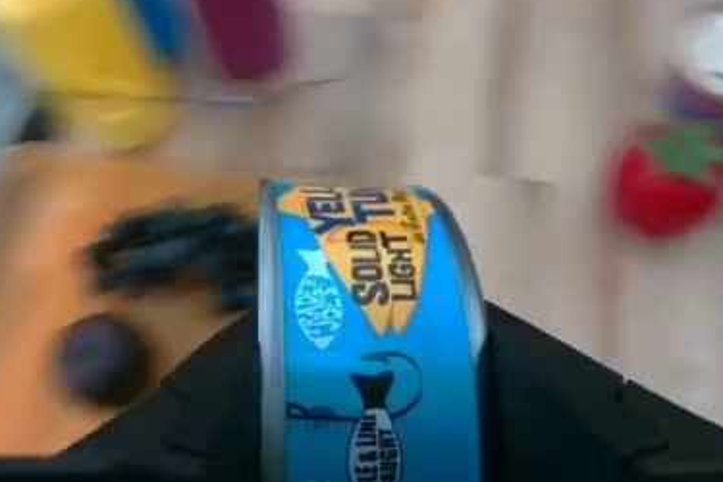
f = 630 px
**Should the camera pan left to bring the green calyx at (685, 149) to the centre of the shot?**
no

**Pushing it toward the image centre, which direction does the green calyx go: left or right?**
left

